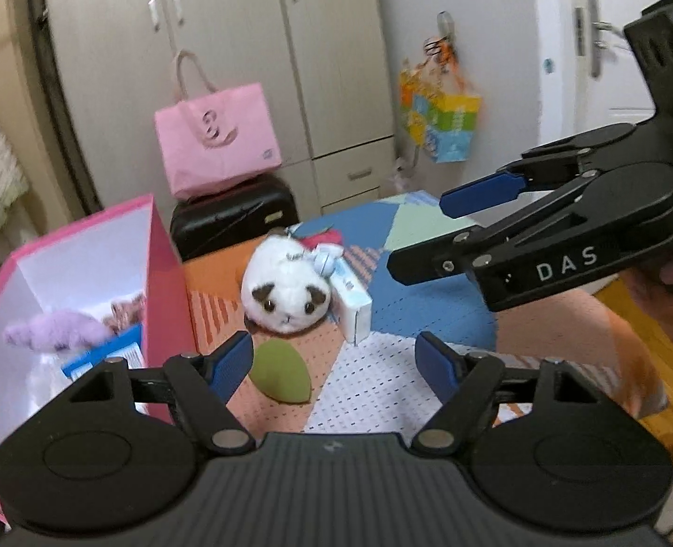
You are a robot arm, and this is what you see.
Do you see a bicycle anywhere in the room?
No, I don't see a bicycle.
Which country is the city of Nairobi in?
Nairobi is in Kenya.
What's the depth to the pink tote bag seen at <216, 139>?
Approximately 84.6 centimeters
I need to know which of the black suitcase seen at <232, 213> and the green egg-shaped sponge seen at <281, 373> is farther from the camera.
The black suitcase
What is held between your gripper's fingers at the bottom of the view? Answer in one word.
Nothing
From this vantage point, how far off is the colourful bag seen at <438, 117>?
Approximately 80.1 centimeters
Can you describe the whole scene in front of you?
I'm looking at a bed or similar surface with a patchwork-patterned cover, with a plush toy, a small box and a green rounded object on it. A pink-edged box with a purple plush inside is on the left, and black gripper parts fill the foreground and the right side. Behind them are pale cabinets, a pink bag on a black case, and a colourful bag hanging near a white door.
